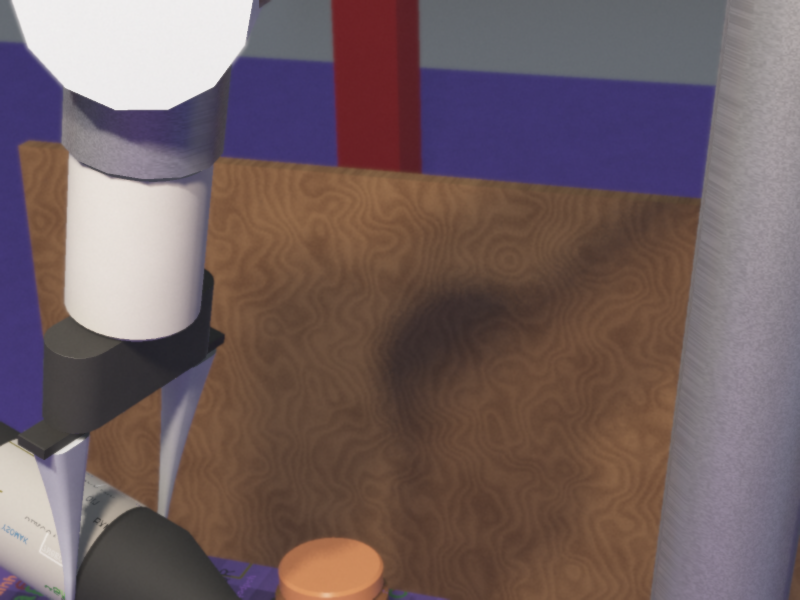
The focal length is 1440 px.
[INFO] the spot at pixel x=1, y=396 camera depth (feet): 9.9
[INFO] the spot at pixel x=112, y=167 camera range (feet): 1.8
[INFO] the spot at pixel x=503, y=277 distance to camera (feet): 4.3
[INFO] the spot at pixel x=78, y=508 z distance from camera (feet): 2.1
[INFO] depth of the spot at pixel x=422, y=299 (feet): 4.5
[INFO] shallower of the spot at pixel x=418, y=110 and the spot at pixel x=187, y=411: spot at pixel x=187, y=411
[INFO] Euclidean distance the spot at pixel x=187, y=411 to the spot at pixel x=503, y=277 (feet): 2.2
